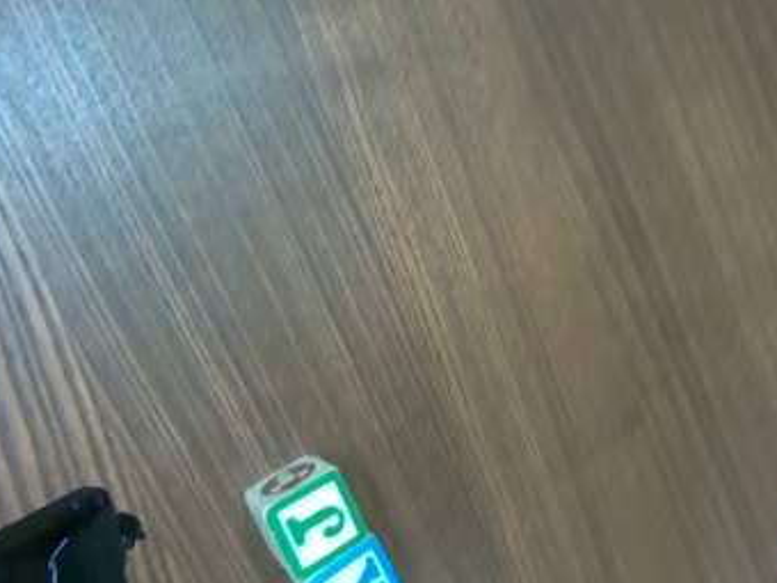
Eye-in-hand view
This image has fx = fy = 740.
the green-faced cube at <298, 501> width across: 1.2 in
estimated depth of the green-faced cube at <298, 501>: 10.1 in
